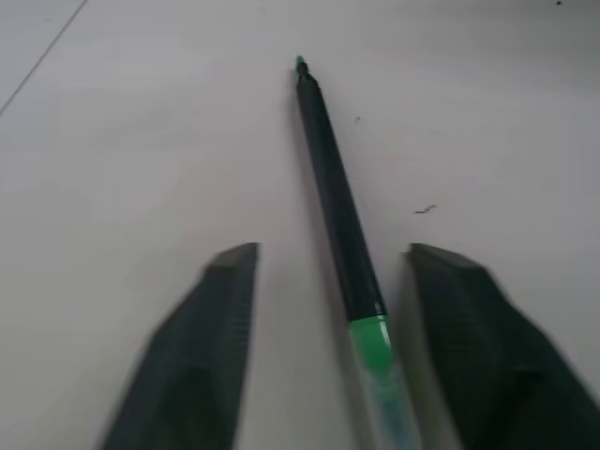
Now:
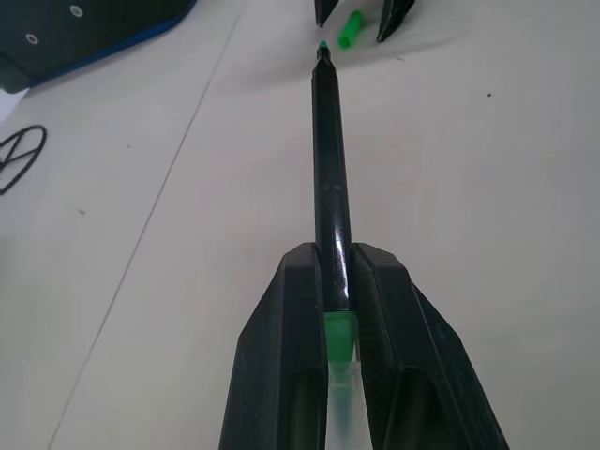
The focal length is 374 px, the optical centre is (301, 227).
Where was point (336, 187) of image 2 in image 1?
moved
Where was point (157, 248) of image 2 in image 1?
[34, 129]
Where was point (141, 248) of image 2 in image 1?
[4, 125]
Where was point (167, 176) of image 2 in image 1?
[63, 31]
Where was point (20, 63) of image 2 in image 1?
out of view
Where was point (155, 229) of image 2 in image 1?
[33, 100]
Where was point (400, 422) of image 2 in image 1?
on the gripper
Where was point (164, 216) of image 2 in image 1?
[51, 84]
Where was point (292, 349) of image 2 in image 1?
on the gripper
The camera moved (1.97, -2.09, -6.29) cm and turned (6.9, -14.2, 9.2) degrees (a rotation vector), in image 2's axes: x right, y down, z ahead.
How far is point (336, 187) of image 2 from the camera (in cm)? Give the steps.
In image 1: it moved, so can't triangulate
Depth ≈ 10.4 cm
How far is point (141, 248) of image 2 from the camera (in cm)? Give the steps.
In image 1: (4, 125)
Lens distortion: small
Corrected for the turn = (4, 125) rotated by (-6.9, 14.2, -9.2) degrees = (129, 217)
Disparity in y = 217 − 248 = -31 px
Pixels from centre = 217 − 227 = -10 px
Depth = (focal length × move down − pixels from centre × move ahead) / disparity = (374 × (-2.09) − (-10) × (-6.29)) / (-31) = (-781.66 − 62.9) / (-31) = -844.56 / (-31) = 27.2 cm
